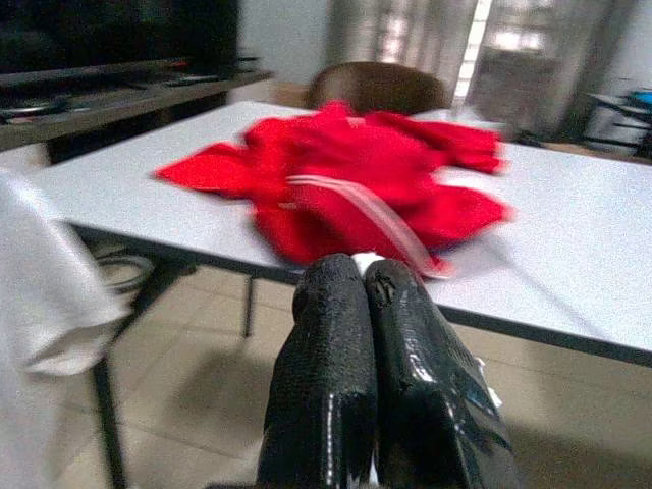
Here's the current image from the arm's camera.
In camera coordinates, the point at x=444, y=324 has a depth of 73 mm.
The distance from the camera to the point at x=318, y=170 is 394 mm.
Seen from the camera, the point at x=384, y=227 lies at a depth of 322 mm.
